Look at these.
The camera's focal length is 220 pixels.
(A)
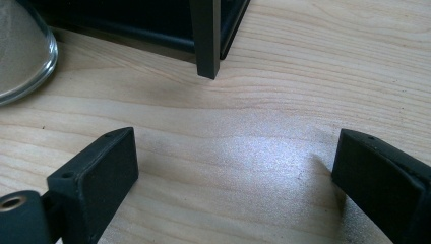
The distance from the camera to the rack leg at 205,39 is 129 mm.
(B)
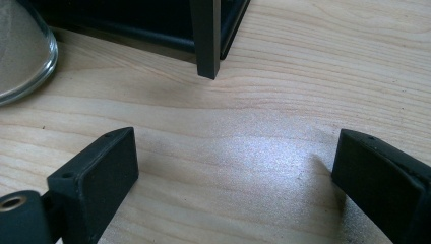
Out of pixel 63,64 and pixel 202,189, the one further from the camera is pixel 63,64.
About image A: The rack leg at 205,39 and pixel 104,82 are 86 mm apart.
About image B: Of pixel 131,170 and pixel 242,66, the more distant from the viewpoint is pixel 242,66.
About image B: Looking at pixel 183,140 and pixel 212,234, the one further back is pixel 183,140.
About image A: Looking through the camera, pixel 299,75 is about 162 mm away.
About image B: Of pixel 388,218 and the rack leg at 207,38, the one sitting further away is the rack leg at 207,38.
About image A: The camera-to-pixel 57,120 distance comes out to 153 mm.
